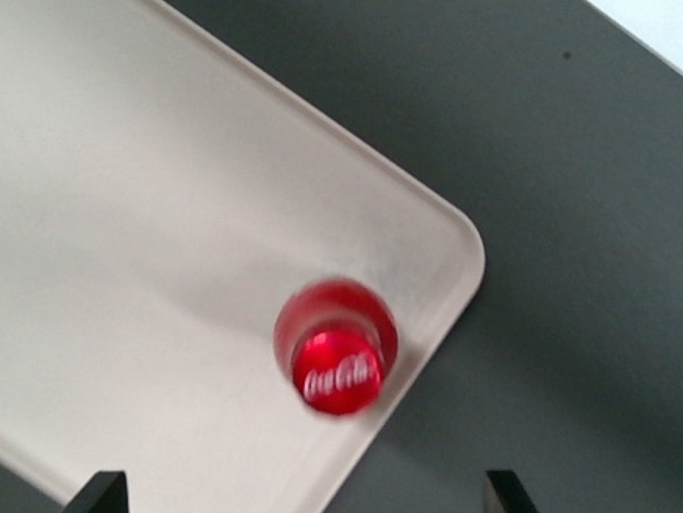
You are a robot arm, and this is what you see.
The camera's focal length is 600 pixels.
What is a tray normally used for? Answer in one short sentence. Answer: It is used for holding or carrying items.
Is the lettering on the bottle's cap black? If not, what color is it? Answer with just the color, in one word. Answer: White
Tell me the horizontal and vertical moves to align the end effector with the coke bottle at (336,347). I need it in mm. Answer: 9 millimeters to the right, then 17 millimeters up
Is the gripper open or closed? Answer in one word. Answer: Open
